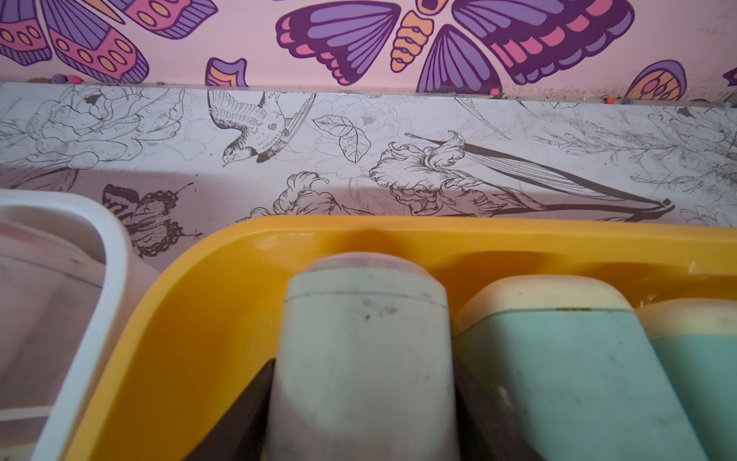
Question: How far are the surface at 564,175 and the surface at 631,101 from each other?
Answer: 173 millimeters.

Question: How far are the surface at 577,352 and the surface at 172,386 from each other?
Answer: 151 millimeters.

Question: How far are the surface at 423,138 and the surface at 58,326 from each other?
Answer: 255 millimeters.

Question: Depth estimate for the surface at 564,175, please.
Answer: 230 millimeters.

